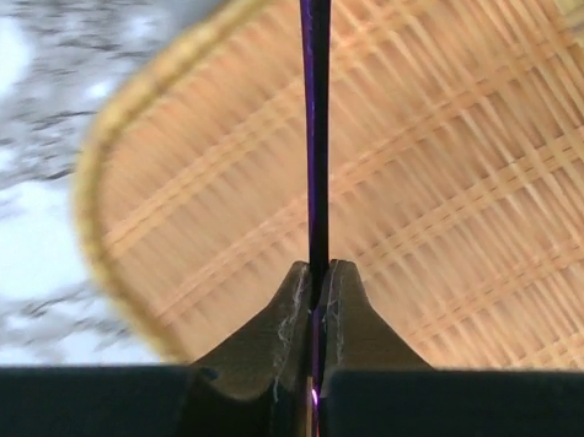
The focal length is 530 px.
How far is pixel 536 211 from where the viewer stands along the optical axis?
0.17m

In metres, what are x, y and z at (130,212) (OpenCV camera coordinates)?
(-0.058, -0.002, 0.200)

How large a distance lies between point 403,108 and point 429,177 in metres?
0.03

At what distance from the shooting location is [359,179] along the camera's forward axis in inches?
7.22

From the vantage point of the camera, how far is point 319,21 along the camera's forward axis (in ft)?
0.40

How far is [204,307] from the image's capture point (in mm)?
211

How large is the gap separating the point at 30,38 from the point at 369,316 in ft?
0.57

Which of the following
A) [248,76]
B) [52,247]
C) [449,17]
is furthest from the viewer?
[52,247]

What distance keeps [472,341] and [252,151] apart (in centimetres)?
10.6

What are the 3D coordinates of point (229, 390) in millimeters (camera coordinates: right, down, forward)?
(-5, 14, 43)

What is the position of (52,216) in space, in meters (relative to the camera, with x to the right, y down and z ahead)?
(-0.100, -0.001, 0.234)

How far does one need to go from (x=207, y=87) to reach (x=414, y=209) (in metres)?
0.08

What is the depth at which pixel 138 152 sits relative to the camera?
0.618ft

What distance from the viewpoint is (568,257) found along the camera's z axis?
0.17 m

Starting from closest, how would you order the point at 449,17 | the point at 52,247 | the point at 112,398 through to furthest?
the point at 112,398 → the point at 449,17 → the point at 52,247

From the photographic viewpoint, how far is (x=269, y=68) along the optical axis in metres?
0.17

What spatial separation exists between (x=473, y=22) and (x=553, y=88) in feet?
0.10

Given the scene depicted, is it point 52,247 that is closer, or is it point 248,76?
point 248,76

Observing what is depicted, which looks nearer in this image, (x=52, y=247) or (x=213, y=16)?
(x=213, y=16)

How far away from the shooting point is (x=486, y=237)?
17.8 cm

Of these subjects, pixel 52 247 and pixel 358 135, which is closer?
pixel 358 135

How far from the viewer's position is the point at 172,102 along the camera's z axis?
0.18m
